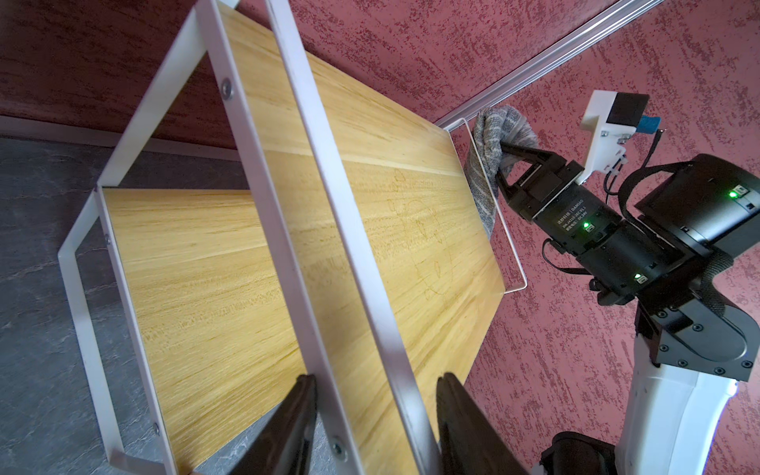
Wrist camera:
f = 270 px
- How far forward is the bunched grey striped cloth located at (489, 136), measured from the fingertips along where the gripper points?
- 27.1 centimeters.
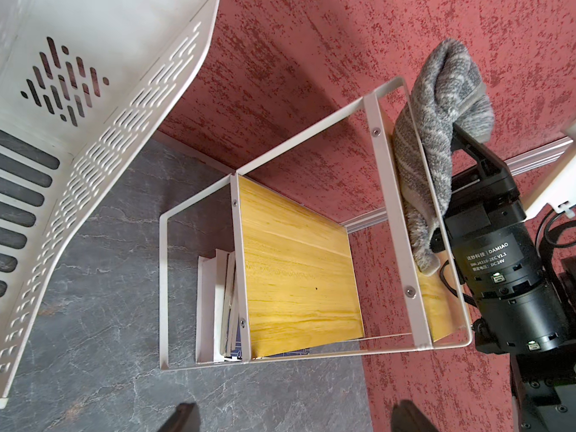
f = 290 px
- How far forward is the cloth located at (429, 133), measured from the fingertips along where the gripper points?
- 17.2 centimeters.
